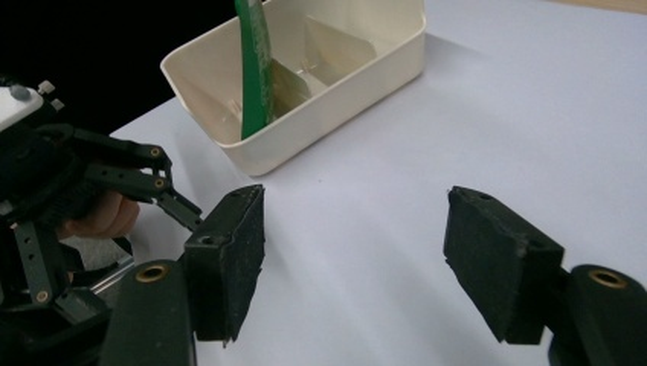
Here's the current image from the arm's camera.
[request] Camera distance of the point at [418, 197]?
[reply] 0.243 m
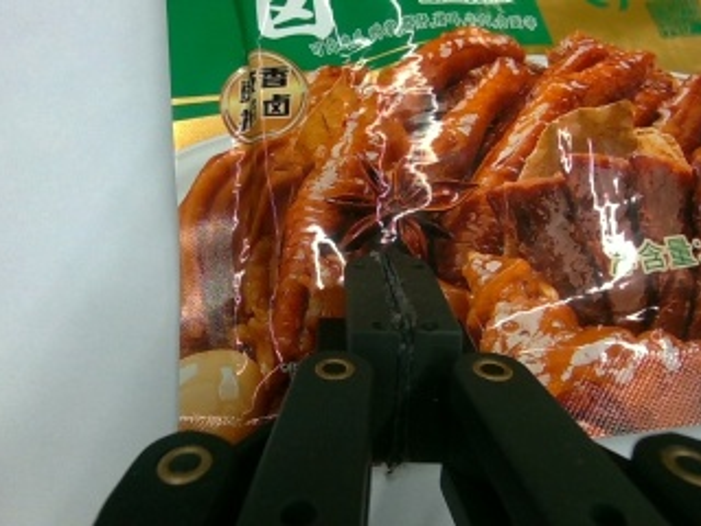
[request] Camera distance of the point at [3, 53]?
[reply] 0.146 m
